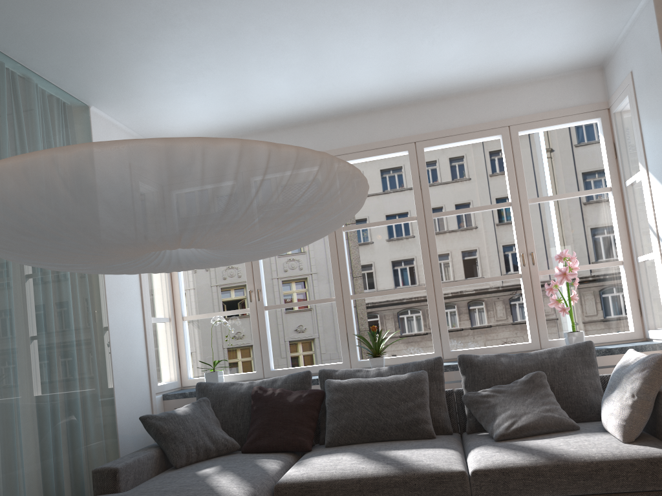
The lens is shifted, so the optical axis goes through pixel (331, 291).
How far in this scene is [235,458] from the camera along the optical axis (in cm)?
339

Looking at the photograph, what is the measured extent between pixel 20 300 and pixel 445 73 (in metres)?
3.00

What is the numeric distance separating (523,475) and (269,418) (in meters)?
1.57

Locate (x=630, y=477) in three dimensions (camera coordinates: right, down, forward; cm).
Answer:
(132, 83, 253)

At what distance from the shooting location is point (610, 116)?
13.4ft

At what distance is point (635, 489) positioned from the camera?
2.53 m

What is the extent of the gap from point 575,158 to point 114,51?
5360 centimetres

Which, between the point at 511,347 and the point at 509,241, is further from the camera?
the point at 509,241

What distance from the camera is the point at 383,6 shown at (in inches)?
119

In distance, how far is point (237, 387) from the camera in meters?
3.85

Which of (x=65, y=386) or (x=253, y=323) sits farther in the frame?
(x=253, y=323)

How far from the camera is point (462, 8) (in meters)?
3.13

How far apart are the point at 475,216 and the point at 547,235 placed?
278 inches

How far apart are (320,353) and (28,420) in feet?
192

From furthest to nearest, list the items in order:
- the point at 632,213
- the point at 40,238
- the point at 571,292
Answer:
1. the point at 571,292
2. the point at 632,213
3. the point at 40,238

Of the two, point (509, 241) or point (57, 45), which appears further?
point (509, 241)

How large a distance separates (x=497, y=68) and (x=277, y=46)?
5.24 ft

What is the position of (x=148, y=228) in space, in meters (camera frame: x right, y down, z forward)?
(-0.53, -0.18, 1.65)

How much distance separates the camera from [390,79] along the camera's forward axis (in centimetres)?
392

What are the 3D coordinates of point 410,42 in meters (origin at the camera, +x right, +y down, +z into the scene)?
(0.48, -1.49, 3.43)

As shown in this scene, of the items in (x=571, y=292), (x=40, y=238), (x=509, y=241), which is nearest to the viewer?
(x=40, y=238)

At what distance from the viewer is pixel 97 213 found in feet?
5.08

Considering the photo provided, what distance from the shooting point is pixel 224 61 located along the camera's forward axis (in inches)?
134
